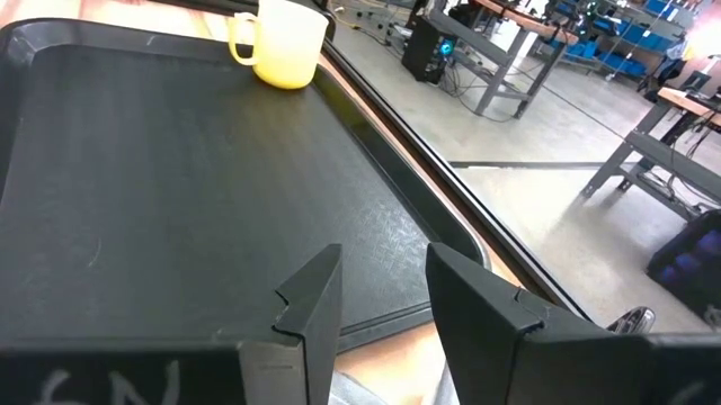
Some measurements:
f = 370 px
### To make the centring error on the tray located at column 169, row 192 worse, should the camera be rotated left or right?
right

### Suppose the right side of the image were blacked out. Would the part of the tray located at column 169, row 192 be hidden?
no

